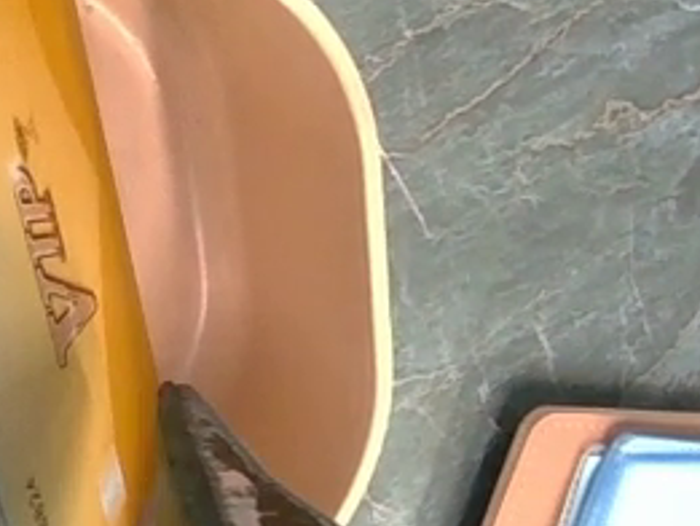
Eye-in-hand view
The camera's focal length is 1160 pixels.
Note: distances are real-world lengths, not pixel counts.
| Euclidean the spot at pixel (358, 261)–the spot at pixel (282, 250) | 19 mm. |
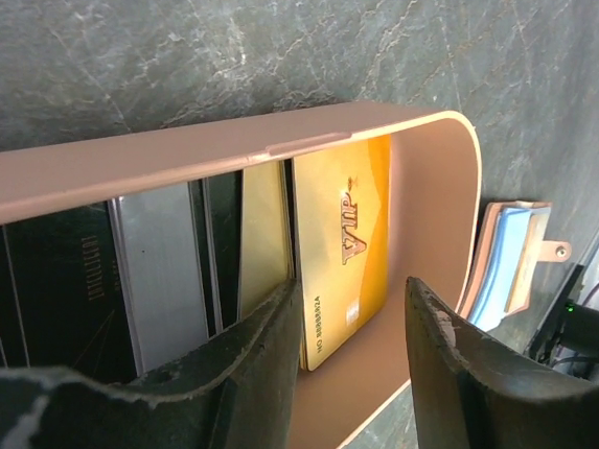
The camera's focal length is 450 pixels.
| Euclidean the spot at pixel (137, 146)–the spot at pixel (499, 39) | 226 mm. |
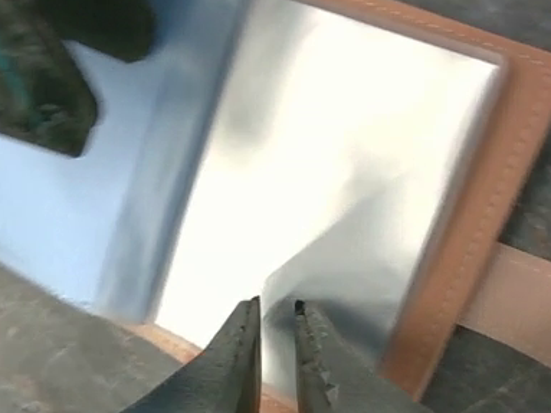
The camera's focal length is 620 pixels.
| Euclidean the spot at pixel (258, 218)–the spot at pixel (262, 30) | 45 mm. |
